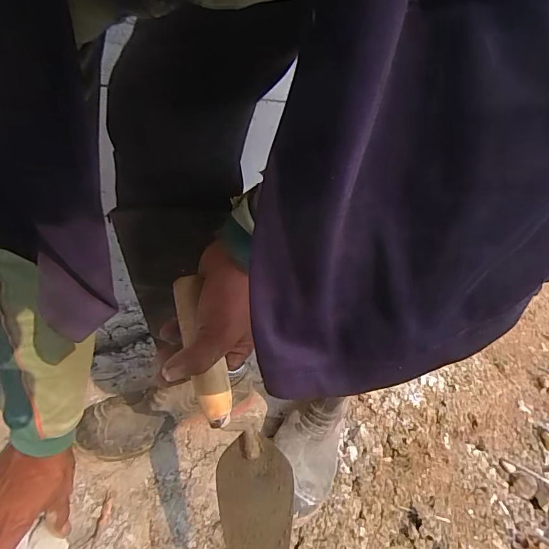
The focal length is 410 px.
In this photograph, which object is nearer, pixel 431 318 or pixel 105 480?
pixel 431 318

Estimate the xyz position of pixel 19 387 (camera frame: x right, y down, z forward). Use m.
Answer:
(-0.263, 0.118, 0.443)

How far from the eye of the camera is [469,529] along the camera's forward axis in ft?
2.435

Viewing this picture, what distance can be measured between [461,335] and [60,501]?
52.1 centimetres

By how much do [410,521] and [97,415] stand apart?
21.94 inches

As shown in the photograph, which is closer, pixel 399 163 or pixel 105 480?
pixel 399 163

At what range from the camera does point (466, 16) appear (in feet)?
0.439

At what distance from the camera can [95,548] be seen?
0.524m

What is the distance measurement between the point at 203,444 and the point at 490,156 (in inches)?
24.19

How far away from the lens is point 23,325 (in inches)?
15.77

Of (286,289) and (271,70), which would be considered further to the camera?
(271,70)

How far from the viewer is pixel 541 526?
799 mm

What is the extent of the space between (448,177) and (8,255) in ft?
1.192

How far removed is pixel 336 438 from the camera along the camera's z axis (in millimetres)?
630

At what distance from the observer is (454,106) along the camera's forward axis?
14.6 centimetres

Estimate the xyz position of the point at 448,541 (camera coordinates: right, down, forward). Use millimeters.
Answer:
(321, 489, 708)

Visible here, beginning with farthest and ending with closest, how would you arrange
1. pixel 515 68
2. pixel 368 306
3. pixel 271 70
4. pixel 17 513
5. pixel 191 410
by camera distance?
pixel 191 410, pixel 271 70, pixel 17 513, pixel 368 306, pixel 515 68

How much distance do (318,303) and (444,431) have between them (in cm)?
76.5

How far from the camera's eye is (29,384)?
1.418 ft

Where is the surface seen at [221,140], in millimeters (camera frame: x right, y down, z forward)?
(-67, -174, 542)

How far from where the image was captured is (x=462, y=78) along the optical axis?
14.1 cm

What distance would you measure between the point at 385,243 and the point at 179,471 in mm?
557

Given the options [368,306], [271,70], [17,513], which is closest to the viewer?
[368,306]
